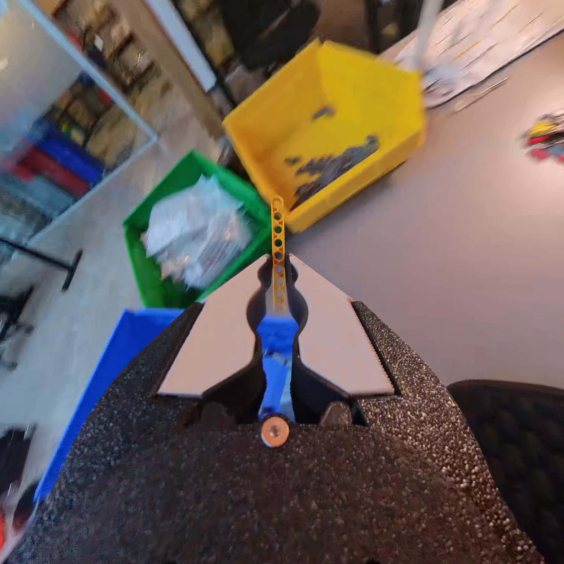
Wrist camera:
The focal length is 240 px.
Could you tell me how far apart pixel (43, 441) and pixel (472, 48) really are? 2.66 m.
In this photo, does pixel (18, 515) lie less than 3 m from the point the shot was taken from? Yep.
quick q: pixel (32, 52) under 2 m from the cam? Nope.
